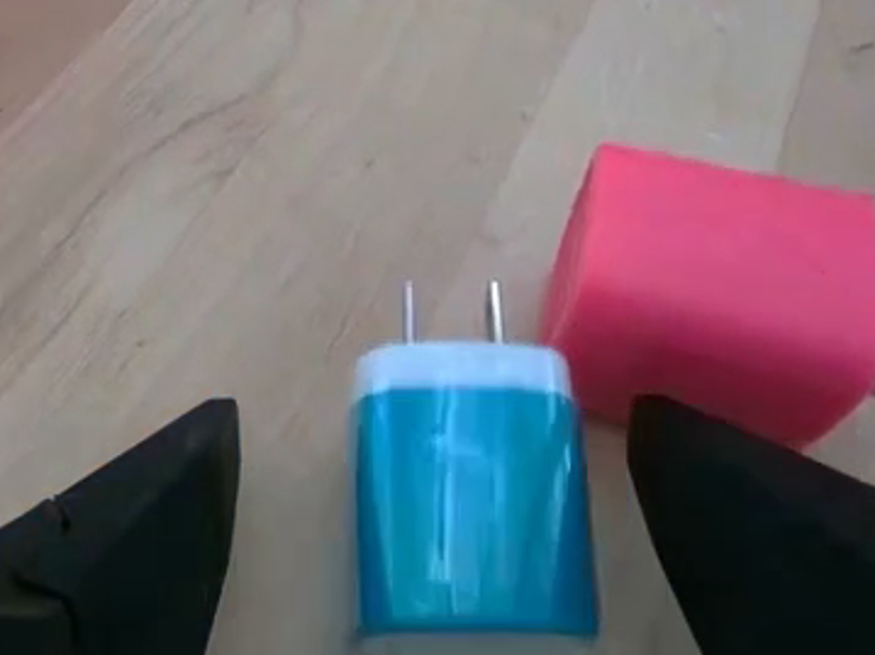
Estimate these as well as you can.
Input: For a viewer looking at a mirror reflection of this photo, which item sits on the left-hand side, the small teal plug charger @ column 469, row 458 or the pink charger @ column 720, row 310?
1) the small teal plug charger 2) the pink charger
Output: 2) the pink charger
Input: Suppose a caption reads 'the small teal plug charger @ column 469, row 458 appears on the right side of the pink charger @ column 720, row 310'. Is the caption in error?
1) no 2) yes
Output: 2) yes
